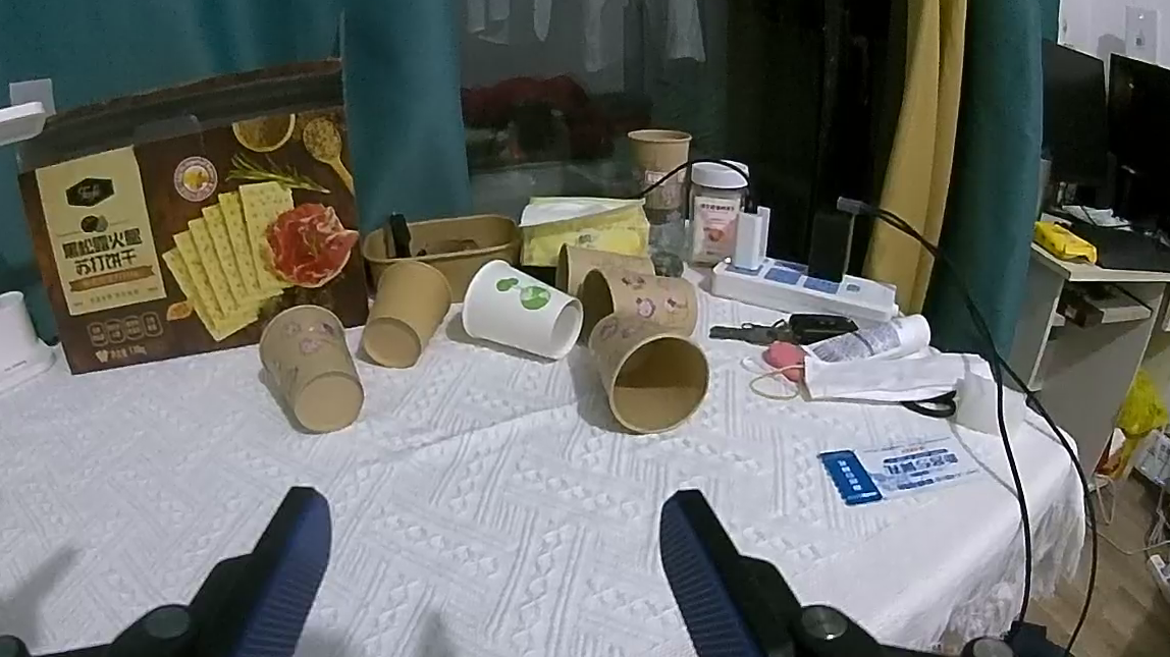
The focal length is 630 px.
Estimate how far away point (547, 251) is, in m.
0.623
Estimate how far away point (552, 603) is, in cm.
31.1
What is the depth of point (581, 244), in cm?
61.8
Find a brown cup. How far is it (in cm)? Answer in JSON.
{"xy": [411, 300], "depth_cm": 55.1}
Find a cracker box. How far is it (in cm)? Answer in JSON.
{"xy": [196, 209], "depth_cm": 53.5}
